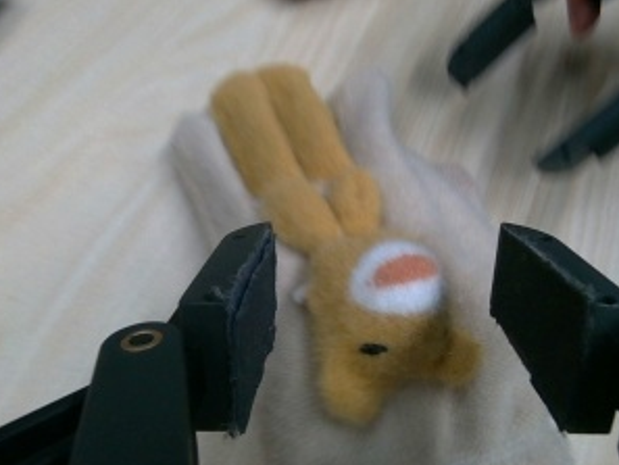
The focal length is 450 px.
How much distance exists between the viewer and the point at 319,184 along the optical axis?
6.34 inches

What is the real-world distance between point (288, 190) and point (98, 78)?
103 mm

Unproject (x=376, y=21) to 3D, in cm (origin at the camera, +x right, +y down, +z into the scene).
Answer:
(3.5, -10.9, 23.2)

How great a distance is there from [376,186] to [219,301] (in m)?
0.098

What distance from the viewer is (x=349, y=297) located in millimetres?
133

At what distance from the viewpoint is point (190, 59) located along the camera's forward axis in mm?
206

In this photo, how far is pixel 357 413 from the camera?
131 millimetres

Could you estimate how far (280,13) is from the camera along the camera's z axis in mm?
226

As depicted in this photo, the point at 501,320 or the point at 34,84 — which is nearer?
the point at 501,320

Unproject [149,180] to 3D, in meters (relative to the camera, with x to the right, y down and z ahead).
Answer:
(-0.060, -0.020, 0.176)

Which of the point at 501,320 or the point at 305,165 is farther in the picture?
the point at 305,165

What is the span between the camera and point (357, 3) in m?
0.237

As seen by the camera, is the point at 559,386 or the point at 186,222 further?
the point at 186,222

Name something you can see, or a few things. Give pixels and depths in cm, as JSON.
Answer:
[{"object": "plush animal", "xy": [374, 292], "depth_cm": 13.1}]

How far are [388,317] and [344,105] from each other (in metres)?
0.097

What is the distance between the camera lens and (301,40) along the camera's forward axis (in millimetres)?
219

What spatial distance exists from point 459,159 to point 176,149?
0.119 meters

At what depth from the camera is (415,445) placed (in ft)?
0.429
